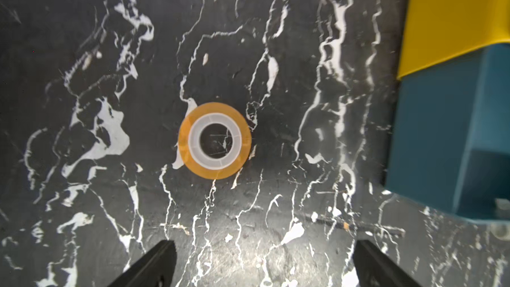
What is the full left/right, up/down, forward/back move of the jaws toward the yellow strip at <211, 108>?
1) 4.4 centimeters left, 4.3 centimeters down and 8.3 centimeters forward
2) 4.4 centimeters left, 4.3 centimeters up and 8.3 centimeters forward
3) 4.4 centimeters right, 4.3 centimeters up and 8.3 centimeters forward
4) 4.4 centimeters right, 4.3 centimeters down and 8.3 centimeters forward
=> 2
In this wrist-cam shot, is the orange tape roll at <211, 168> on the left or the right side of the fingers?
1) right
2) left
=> 2
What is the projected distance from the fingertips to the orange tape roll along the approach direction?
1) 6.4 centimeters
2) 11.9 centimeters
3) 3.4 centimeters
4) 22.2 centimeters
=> 1
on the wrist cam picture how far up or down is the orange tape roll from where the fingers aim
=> 0.3 centimeters up
